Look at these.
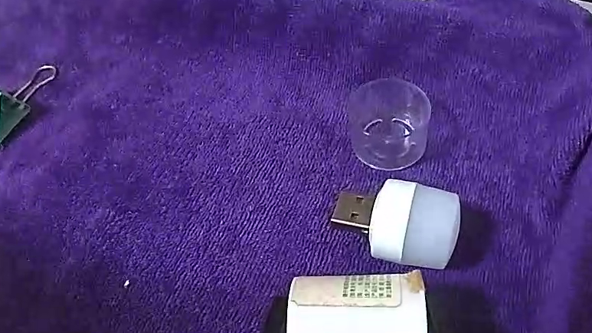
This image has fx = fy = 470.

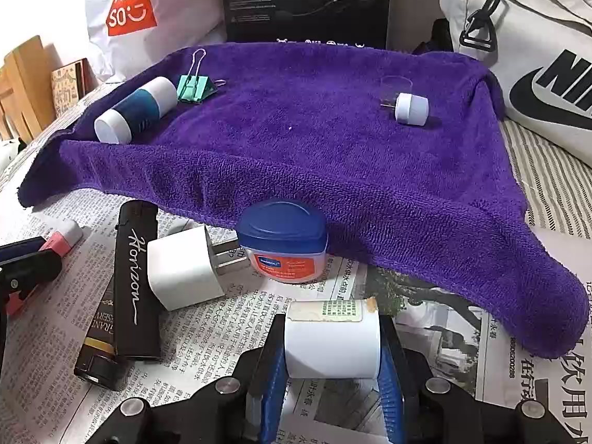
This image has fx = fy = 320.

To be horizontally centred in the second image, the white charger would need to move right.
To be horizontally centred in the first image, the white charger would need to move left.
